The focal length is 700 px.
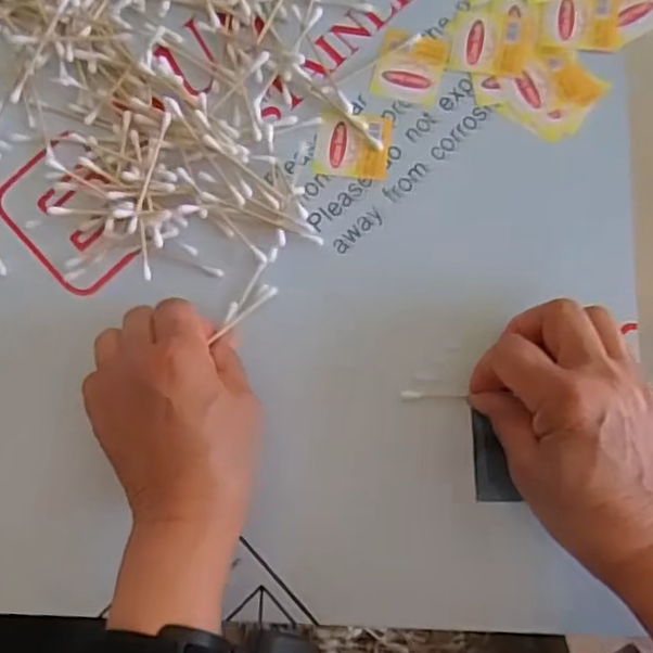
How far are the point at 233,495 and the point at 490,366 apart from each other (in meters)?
0.140

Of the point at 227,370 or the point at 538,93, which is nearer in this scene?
the point at 227,370

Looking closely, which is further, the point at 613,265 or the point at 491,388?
the point at 613,265

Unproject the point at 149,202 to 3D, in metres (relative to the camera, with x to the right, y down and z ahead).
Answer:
(-0.101, -0.071, 0.396)

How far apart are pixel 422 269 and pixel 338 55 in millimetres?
142

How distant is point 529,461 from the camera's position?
0.324m

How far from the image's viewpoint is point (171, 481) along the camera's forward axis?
316mm

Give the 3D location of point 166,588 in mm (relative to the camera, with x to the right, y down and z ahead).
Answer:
(-68, 111, 295)

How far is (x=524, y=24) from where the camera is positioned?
41.6 centimetres

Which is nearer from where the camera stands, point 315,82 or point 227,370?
point 227,370

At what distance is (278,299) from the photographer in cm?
39.4

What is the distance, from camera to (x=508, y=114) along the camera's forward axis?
1.334 feet

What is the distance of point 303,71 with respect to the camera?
412 millimetres

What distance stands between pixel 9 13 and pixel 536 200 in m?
0.343

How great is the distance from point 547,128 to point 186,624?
12.69 inches

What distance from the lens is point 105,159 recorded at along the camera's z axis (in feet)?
1.351

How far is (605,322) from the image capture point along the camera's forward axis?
0.343 m

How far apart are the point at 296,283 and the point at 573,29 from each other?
0.731 feet

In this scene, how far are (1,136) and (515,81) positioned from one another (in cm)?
31.1

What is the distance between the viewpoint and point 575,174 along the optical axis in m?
0.399

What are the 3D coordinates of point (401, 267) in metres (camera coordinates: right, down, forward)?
(0.043, -0.034, 0.400)
